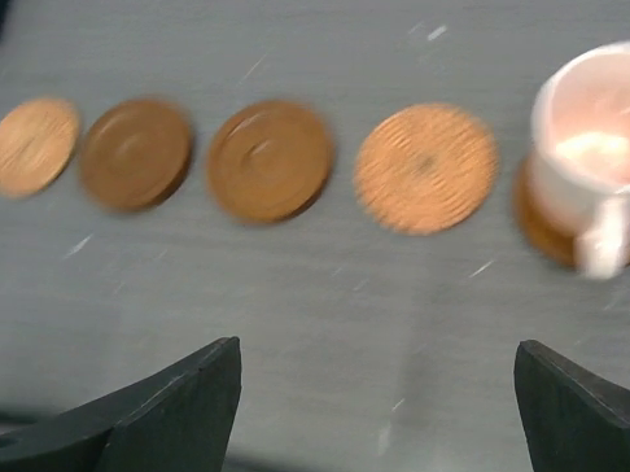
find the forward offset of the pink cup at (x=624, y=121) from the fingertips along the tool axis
7.5 in.
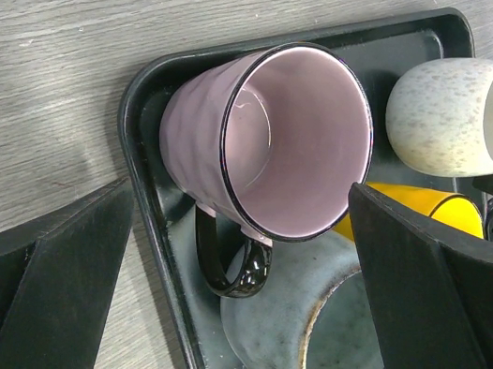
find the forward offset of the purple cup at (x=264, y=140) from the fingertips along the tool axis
3.1 in.
